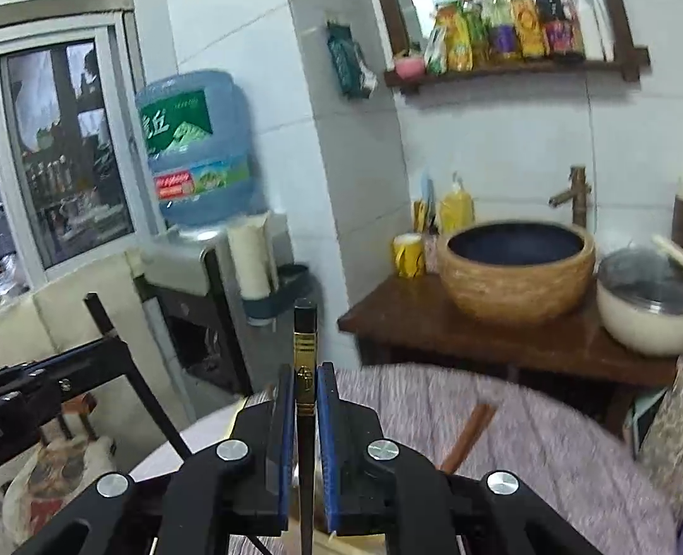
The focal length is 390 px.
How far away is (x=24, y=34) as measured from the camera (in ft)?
2.018

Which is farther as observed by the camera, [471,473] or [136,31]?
[136,31]

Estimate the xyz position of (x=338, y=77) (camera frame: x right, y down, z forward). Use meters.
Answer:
(0.002, -0.502, 0.887)

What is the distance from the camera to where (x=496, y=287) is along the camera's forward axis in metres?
0.713

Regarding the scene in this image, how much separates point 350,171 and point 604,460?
0.838 m

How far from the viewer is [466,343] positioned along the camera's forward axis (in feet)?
2.477

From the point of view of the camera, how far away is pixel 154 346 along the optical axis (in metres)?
1.068

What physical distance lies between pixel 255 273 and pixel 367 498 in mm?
793

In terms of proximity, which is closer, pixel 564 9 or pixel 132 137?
pixel 564 9

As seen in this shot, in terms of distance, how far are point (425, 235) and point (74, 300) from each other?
39.50 inches

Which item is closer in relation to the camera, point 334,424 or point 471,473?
point 334,424

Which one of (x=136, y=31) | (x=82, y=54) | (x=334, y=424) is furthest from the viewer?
(x=136, y=31)

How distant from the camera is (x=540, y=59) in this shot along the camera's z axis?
0.756 m

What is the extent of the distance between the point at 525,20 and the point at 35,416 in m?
1.084

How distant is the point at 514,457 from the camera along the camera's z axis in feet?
1.512

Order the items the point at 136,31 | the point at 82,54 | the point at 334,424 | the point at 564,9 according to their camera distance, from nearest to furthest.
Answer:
the point at 334,424 → the point at 564,9 → the point at 82,54 → the point at 136,31

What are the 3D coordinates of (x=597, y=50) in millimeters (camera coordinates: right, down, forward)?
(627, -532, 656)

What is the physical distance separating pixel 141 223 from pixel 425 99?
3.040 ft

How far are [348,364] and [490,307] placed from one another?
48.5cm

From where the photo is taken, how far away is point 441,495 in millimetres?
65

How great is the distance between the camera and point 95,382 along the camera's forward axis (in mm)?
136

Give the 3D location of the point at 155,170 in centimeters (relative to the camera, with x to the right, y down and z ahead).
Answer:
(-44.9, -26.4, 84.6)

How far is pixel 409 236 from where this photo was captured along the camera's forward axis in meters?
1.127
